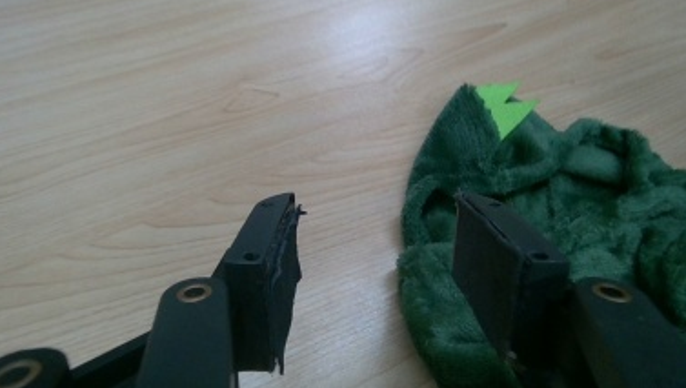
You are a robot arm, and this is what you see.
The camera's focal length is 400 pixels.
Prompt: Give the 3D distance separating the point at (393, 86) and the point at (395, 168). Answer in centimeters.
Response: 6.0 centimeters

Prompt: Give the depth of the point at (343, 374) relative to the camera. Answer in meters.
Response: 0.151 meters

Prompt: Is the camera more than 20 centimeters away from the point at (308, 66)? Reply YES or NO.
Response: YES

